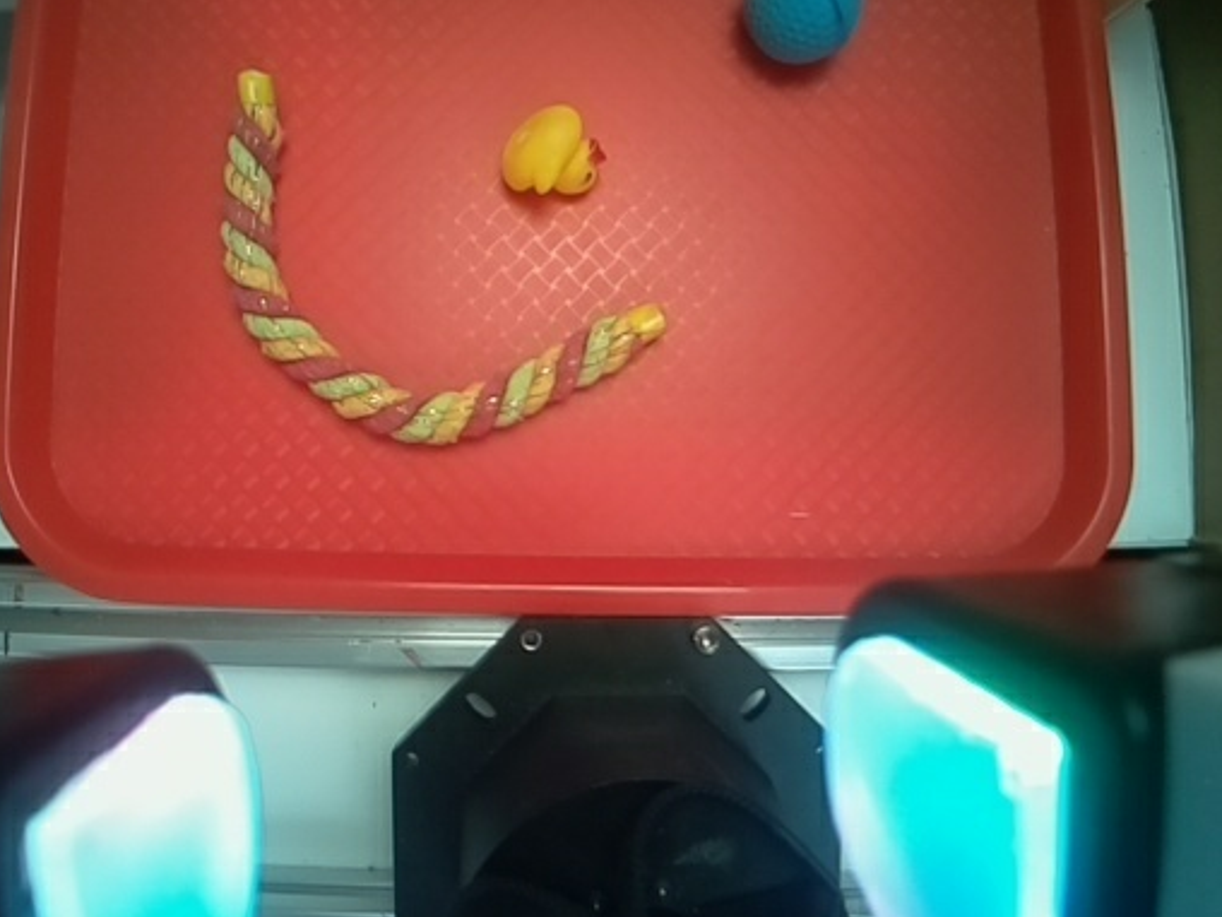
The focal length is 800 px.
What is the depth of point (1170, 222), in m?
0.304
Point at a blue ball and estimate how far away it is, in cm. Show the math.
Location: (802, 3)
Edges: (744, 4), (862, 4)
Apparent span = 862 - 744 = 118 px
Physical span ≈ 4.2 cm
Depth = focal length · physical span / apparent span = 800 · 4.2 / 118 = 28.5 cm
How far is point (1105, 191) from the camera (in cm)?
27.9
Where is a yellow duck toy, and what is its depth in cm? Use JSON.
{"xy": [549, 152], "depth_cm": 27.4}
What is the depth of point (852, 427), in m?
0.288
